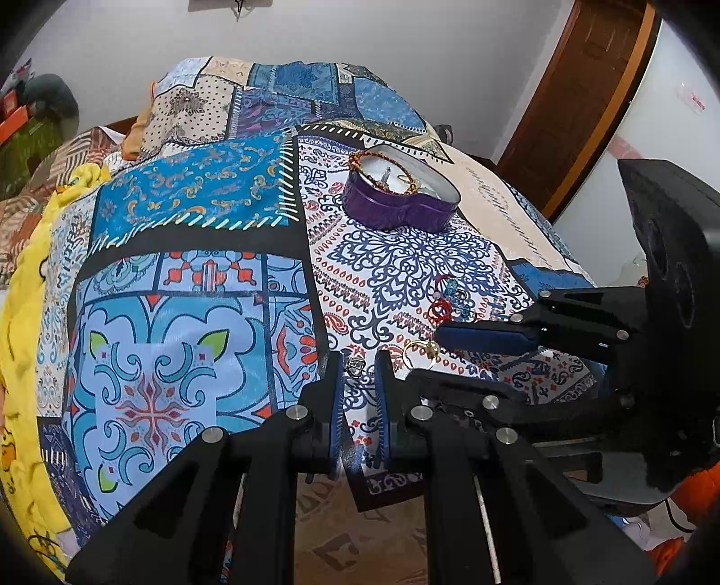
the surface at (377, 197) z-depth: 0.195 m.
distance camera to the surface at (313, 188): 0.238 m.
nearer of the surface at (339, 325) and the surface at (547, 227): The surface at (339, 325).
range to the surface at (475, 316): 0.178 m.
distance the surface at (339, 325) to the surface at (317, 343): 0.018 m.
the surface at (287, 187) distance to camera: 0.227 m.
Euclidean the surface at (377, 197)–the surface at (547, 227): 0.334 m.
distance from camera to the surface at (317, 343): 0.149 m.
